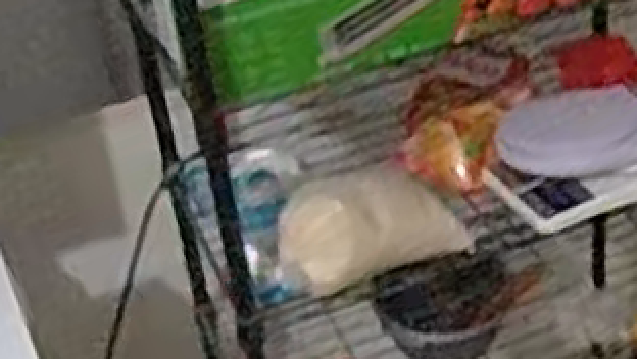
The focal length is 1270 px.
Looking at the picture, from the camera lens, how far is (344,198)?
1.121 meters

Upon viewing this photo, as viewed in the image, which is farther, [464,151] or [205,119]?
[464,151]

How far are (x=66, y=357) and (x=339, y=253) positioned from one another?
1.694 feet

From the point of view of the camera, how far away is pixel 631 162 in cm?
118.8

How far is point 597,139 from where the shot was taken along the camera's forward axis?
1.194m

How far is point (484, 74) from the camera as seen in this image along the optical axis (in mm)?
1318

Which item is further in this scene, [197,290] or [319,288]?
[197,290]

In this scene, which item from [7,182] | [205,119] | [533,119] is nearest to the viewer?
[205,119]

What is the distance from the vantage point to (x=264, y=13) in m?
1.008

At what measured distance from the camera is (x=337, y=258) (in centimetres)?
111.7

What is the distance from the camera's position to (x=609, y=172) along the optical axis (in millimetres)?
1199

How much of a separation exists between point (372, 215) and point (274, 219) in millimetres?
93

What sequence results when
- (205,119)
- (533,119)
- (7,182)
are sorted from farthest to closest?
1. (7,182)
2. (533,119)
3. (205,119)

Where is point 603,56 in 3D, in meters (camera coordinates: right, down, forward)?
(0.307, -0.133, 1.357)

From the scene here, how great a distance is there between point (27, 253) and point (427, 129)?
497mm

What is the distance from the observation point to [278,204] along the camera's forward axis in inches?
45.84

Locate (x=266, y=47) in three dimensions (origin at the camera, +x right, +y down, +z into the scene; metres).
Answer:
(-0.042, -0.106, 1.020)

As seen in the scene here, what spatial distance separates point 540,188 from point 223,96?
0.342 metres

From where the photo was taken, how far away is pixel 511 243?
131.6 centimetres

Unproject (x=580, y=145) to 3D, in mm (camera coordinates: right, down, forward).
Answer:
(250, -32, 1200)

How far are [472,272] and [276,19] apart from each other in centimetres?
43.5

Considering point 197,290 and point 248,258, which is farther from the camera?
point 197,290

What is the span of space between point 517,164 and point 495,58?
15.1 cm
